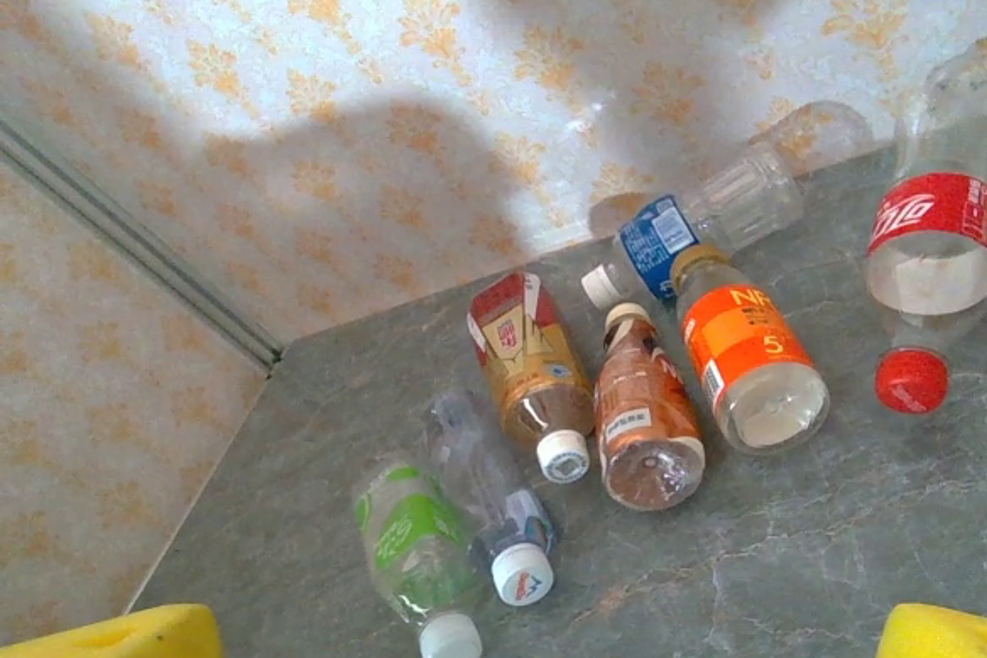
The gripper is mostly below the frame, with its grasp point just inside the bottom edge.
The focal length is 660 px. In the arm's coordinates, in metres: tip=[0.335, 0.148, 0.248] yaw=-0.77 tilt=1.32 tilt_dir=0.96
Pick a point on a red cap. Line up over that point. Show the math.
Red cap: at (915, 374)
Where the gripper would land: below the picture
Error right in the picture ≈ 0.084 m
Error up in the picture ≈ 0.182 m
Picture right, in the arm's axes = (cos(yaw), sin(yaw)) = (cos(-0.77), sin(-0.77)) = (0.718, -0.696)
Picture up, in the arm's axes = (-sin(yaw), cos(yaw)) = (0.696, 0.718)
Move = error right · picture right + error up · picture up = 0.084 · (0.718, -0.696) + 0.182 · (0.696, 0.718) = (0.187, 0.072) m
Goal = tip + move = (0.335, 0.148) + (0.187, 0.072) = (0.522, 0.220) m
Length of the move = √(0.187² + 0.072²) = 0.200 m
Already lined up (within 0.02 m)? 0.200 ≥ 0.02, so no
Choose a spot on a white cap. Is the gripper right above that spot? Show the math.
White cap: at (448, 636)
Where the gripper would land: below the picture
Error right in the picture ≈ -0.181 m
Error up in the picture ≈ 0.127 m
Picture right, in the arm's axes = (cos(yaw), sin(yaw)) = (cos(-0.77), sin(-0.77)) = (0.718, -0.696)
Picture up, in the arm's axes = (-sin(yaw), cos(yaw)) = (0.696, 0.718)
Move = error right · picture right + error up · picture up = -0.181 · (0.718, -0.696) + 0.127 · (0.696, 0.718) = (-0.042, 0.217) m
Goal = tip + move = (0.335, 0.148) + (-0.042, 0.217) = (0.293, 0.365) m
Length of the move = √((-0.042)² + 0.217²) = 0.221 m
Lined up (within 0.02 m)? 0.221 ≥ 0.02, so no
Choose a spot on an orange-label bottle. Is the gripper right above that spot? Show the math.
Orange-label bottle: at (737, 334)
Where the gripper would land: below the picture
Error right in the picture ≈ 0.017 m
Error up in the picture ≈ 0.235 m
Picture right, in the arm's axes = (cos(yaw), sin(yaw)) = (cos(-0.77), sin(-0.77)) = (0.718, -0.696)
Picture up, in the arm's axes = (-sin(yaw), cos(yaw)) = (0.696, 0.718)
Move = error right · picture right + error up · picture up = 0.017 · (0.718, -0.696) + 0.235 · (0.696, 0.718) = (0.176, 0.157) m
Goal = tip + move = (0.335, 0.148) + (0.176, 0.157) = (0.511, 0.305) m
Length of the move = √(0.176² + 0.157²) = 0.236 m
Lined up (within 0.02 m)? 0.236 ≥ 0.02, so no
